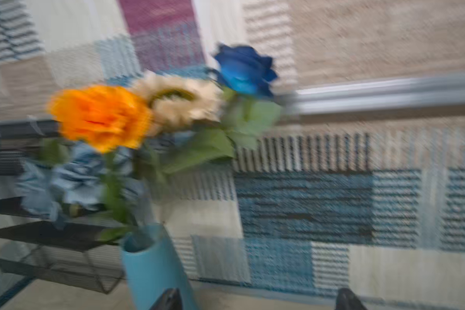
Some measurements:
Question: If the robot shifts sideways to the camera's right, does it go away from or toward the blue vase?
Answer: Away from.

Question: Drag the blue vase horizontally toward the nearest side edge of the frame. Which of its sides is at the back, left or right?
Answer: Right.

